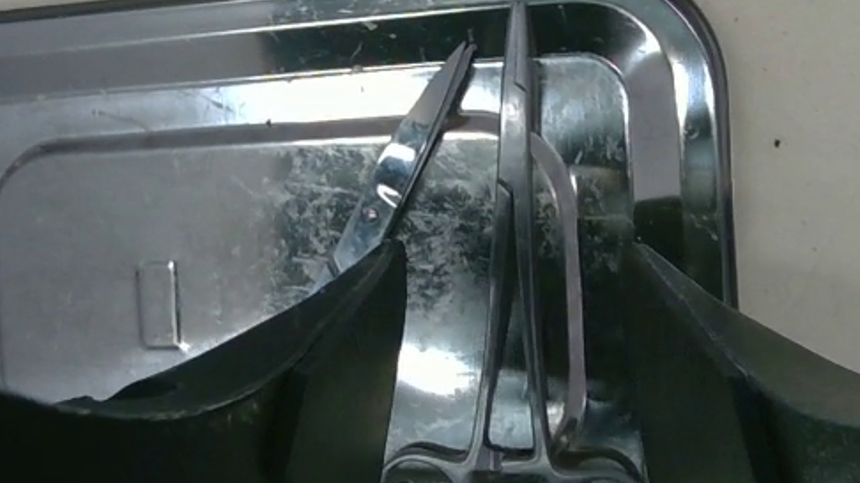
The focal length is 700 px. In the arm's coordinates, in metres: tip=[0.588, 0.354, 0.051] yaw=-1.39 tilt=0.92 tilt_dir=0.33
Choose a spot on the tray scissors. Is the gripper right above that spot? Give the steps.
Tray scissors: pixel (568, 467)
Where the gripper would land: (528, 253)
Offset right in the image ≈ 0.009 m
Offset up in the image ≈ -0.051 m
Image right, in the arm's axes = (cos(yaw), sin(yaw)) = (cos(-1.39), sin(-1.39)) = (0.180, -0.984)
Image up, in the arm's axes = (-sin(yaw), cos(yaw)) = (0.984, 0.180)
Move = offset right × image right + offset up × image up = 0.009 × (0.180, -0.984) + (-0.051) × (0.984, 0.180) = (-0.049, -0.018) m
New position = tip + move = (0.588, 0.354) + (-0.049, -0.018) = (0.539, 0.336) m
Distance to move = √((-0.049)² + (-0.018)²) = 0.052 m
Lined up (within 0.02 m)? 0.052 ≥ 0.02, so no
